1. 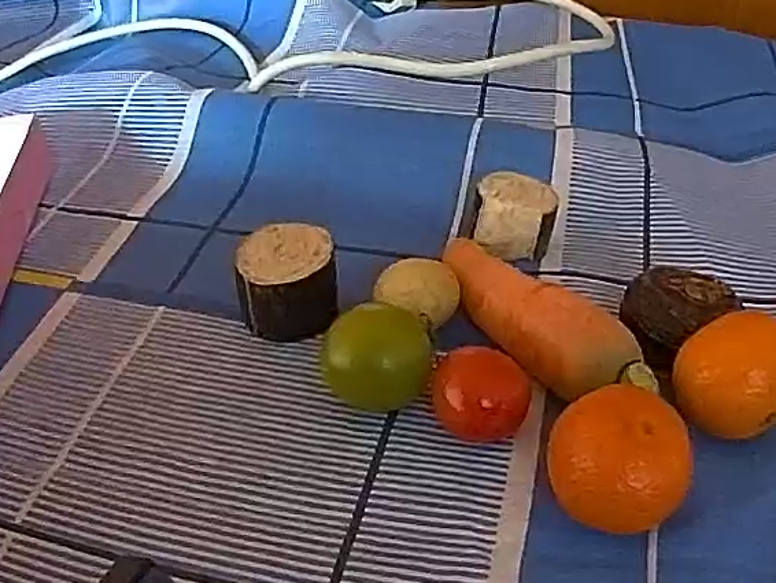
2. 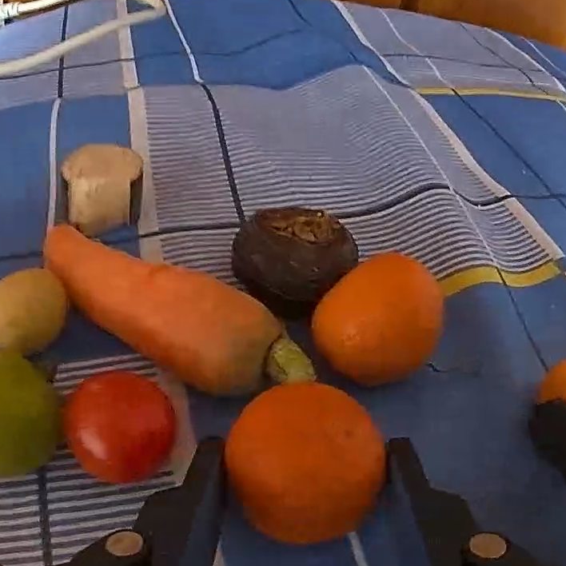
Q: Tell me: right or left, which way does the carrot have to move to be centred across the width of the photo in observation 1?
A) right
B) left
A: B) left
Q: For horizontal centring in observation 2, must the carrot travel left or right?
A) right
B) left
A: A) right
